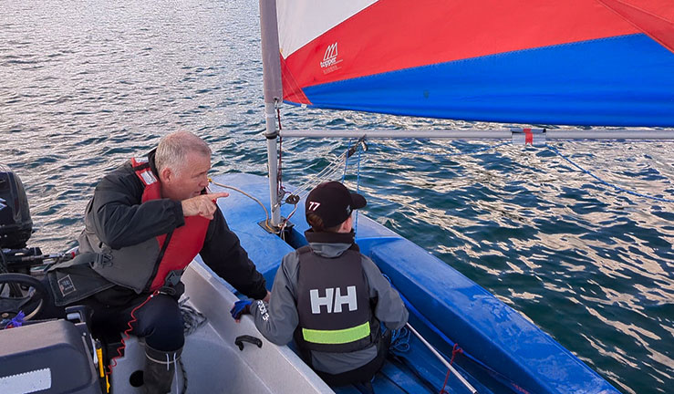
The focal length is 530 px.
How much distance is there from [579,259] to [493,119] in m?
2.51

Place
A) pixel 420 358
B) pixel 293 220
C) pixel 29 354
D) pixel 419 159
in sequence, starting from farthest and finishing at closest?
pixel 419 159 > pixel 293 220 > pixel 420 358 > pixel 29 354

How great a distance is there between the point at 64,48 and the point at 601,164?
12.7 meters

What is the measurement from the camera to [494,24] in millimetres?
1969

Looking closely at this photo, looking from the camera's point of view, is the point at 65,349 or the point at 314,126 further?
the point at 314,126

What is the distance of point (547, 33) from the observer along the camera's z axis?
1892 millimetres

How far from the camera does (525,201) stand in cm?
516

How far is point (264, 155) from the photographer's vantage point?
690 centimetres

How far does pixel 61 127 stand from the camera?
7906mm

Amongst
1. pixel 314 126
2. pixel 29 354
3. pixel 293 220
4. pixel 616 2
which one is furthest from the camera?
pixel 314 126

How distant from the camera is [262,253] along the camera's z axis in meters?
2.98

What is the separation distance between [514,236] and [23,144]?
6.38 meters

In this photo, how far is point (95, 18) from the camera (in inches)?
723

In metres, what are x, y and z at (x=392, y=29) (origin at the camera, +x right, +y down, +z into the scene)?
(0.23, -0.69, 2.19)

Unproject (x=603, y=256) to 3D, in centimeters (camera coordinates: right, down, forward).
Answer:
(210, 47, 420)

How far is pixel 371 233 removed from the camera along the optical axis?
10.6ft

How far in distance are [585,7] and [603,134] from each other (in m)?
0.52

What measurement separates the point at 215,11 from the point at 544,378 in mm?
22113

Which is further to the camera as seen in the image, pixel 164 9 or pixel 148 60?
pixel 164 9

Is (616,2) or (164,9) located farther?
(164,9)

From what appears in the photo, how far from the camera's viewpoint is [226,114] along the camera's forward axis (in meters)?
8.69

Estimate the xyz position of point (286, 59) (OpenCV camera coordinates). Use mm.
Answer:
(-250, -683, 2652)

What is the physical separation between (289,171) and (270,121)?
3547 millimetres
